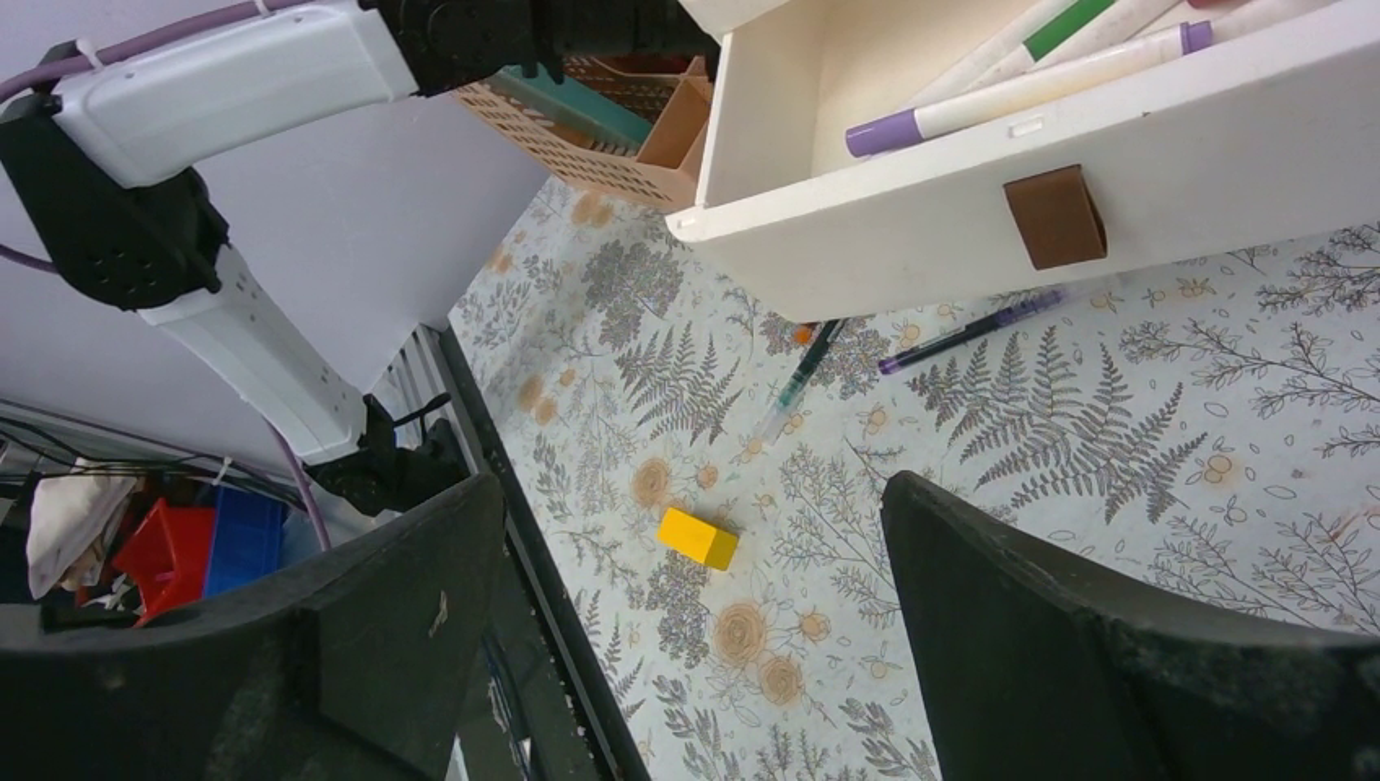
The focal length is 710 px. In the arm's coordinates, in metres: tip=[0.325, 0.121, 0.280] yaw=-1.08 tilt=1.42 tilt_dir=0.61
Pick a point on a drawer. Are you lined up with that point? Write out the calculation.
Drawer: pixel (1224, 145)
Where the gripper would land if lowered vertically: (1053, 652)
Offset right in the image ≈ 0.115 m
Offset up in the image ≈ 0.084 m
Image right, in the arm's axes = (cos(yaw), sin(yaw)) = (cos(-1.08), sin(-1.08)) = (0.471, -0.882)
Image up, in the arm's axes = (-sin(yaw), cos(yaw)) = (0.882, 0.471)
Move = offset right * image right + offset up * image up = 0.115 * (0.471, -0.882) + 0.084 * (0.882, 0.471) = (0.128, -0.062) m
Goal = tip + move = (0.325, 0.121) + (0.128, -0.062) = (0.453, 0.059) m
Length of the move = sqrt(0.128^2 + (-0.062)^2) = 0.142 m
Lined up (within 0.02 m)? 0.142 >= 0.02, so no
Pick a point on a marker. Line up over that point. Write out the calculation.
Marker: pixel (1027, 308)
Where the gripper would land if lowered vertically: (1053, 652)
Offset right in the image ≈ 0.031 m, ignoring height (the point only appears left of the landing spot because of the viewpoint)
Offset up in the image ≈ 0.187 m
Image right, in the arm's axes = (cos(yaw), sin(yaw)) = (cos(-1.08), sin(-1.08)) = (0.471, -0.882)
Image up, in the arm's axes = (-sin(yaw), cos(yaw)) = (0.882, 0.471)
Move = offset right * image right + offset up * image up = 0.031 * (0.471, -0.882) + 0.187 * (0.882, 0.471) = (0.180, 0.061) m
Goal = tip + move = (0.325, 0.121) + (0.180, 0.061) = (0.505, 0.182) m
Length of the move = sqrt(0.180^2 + 0.061^2) = 0.190 m
Lined up already (within 0.02 m)? 0.190 >= 0.02, so no
